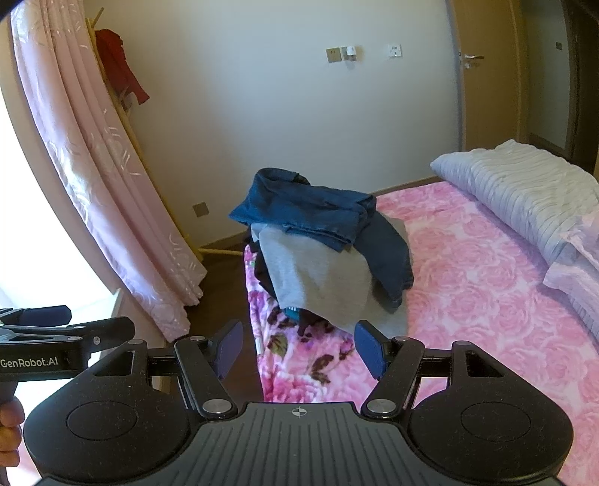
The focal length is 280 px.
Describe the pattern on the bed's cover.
It has a pink floral pattern that looks like large roses.
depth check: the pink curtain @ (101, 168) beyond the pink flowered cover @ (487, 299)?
Yes.
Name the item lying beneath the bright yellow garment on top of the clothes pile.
The garment on top of the pile is dark blue, not yellow, and a grey garment lies beneath it.
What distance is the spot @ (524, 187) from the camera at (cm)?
About 72.9 cm.
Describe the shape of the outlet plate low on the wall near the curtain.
Roughly square
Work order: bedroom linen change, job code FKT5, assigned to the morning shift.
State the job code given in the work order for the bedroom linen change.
The job code for the bedroom linen change is FKT5.
